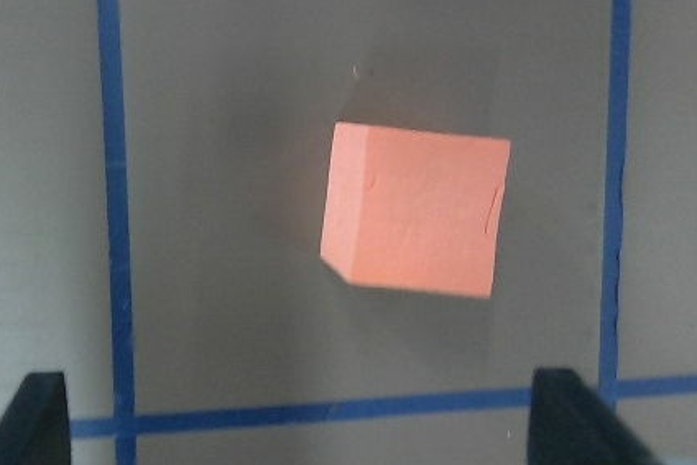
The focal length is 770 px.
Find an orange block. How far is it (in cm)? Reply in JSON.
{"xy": [413, 207], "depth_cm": 30.3}
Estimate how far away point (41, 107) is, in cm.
34.5
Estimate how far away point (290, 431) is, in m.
0.374
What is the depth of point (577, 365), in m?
0.384
